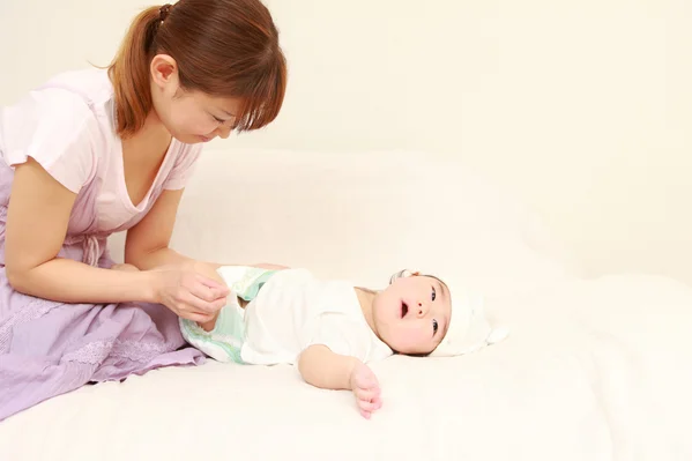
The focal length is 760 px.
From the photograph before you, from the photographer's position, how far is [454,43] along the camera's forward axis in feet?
7.00

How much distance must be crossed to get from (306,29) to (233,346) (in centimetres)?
110

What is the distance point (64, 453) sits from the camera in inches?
39.8

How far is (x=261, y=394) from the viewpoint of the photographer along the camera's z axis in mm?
1131

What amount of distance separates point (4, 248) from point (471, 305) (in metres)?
0.84

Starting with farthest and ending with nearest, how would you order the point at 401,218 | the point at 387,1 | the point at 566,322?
the point at 387,1
the point at 401,218
the point at 566,322

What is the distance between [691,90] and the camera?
2.12 m

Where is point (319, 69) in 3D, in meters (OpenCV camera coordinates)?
(-0.08, -0.46, 2.16)

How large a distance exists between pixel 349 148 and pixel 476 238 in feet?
1.97

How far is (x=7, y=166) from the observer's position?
4.24 ft

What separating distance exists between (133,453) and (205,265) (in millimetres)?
415

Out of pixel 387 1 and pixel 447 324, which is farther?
pixel 387 1

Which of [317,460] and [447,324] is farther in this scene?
[447,324]

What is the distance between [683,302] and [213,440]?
0.87 metres

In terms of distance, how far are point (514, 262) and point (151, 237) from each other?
788mm

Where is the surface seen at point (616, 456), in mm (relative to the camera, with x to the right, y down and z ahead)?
(362, 303, 1017)

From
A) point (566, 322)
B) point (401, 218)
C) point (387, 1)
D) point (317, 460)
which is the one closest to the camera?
point (317, 460)

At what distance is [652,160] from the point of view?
7.09ft

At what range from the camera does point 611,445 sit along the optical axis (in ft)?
3.37

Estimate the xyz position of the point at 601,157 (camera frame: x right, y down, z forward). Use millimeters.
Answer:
(730, -208, 2173)

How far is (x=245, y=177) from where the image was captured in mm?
1858

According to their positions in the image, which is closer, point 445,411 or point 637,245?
point 445,411

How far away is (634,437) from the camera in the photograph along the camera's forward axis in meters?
1.03
